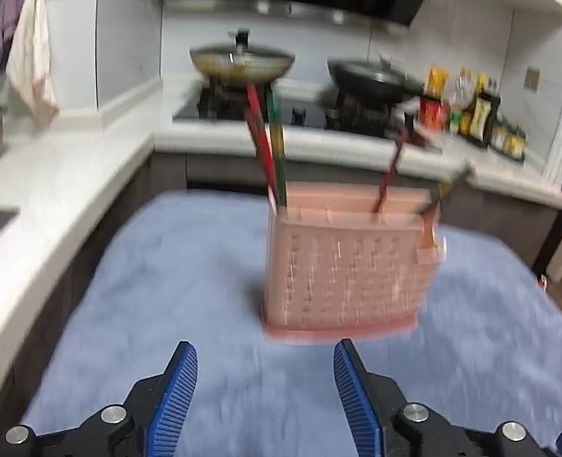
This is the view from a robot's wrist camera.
nearer item, the point at (x=305, y=119) vs the blue cloth @ (x=179, y=285)	the blue cloth @ (x=179, y=285)
real distance the white counter @ (x=31, y=237) to the blue cloth @ (x=179, y=285)	21.0 cm
depth at the white counter @ (x=31, y=237)	36.0 cm
the pink slotted utensil basket @ (x=347, y=274) camera range	31.5 cm
